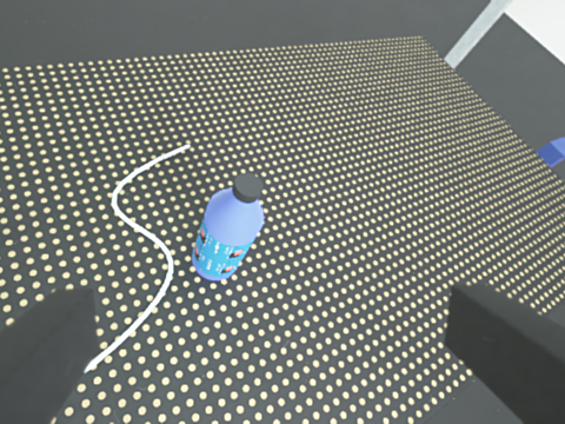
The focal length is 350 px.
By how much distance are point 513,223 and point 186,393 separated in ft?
2.396

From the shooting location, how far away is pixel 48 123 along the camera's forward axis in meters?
0.527

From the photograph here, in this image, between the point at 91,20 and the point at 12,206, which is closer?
the point at 12,206

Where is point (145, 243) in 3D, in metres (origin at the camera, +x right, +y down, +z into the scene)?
(-0.194, 0.044, 0.483)

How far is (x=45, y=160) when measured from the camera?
19.42 inches

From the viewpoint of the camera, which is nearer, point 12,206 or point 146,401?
point 146,401

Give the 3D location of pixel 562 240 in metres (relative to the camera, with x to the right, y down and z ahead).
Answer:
(0.591, 0.062, 0.811)

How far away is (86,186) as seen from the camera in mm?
495

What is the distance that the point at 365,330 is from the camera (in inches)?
21.04

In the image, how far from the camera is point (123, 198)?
1.661 ft

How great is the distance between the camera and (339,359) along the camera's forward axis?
497 mm

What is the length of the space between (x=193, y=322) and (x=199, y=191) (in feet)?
0.679

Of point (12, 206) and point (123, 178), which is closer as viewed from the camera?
point (12, 206)

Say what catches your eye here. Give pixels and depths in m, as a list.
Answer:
- bottle [228,227]: 0.381 m

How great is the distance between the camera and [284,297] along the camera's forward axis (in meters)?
0.516

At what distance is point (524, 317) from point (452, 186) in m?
0.769

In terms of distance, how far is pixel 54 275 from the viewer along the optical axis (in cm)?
42.1

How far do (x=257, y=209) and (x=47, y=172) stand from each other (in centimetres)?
33.2
